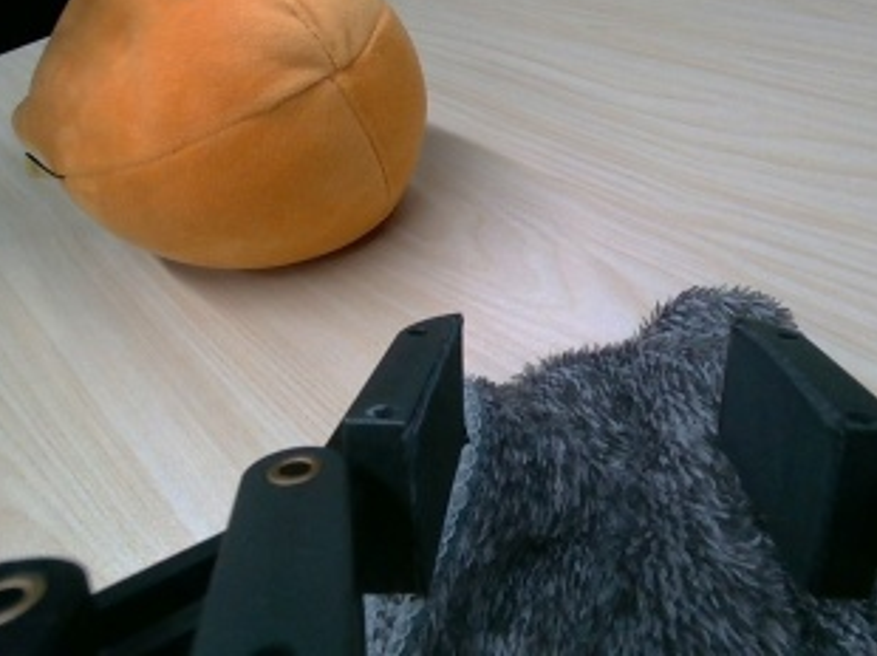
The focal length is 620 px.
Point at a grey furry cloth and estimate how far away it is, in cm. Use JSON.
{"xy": [558, 564], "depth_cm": 12.2}
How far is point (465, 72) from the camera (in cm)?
33.9
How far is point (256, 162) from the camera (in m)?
0.188
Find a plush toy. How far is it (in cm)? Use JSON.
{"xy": [219, 114], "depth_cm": 17.8}
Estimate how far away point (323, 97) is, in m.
0.187
